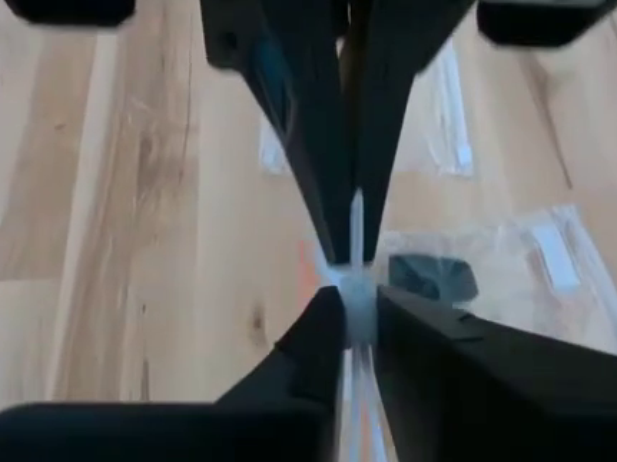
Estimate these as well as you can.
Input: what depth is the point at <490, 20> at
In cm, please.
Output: Roughly 15.8 centimetres
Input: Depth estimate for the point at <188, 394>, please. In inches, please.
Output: Roughly 10.8 inches
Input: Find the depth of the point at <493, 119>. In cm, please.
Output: Roughly 35.4 centimetres
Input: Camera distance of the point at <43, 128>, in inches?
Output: Roughly 13.4 inches
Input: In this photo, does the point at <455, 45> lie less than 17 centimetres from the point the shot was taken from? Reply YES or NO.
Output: NO
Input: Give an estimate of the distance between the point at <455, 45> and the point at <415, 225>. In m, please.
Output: Roughly 0.168 metres
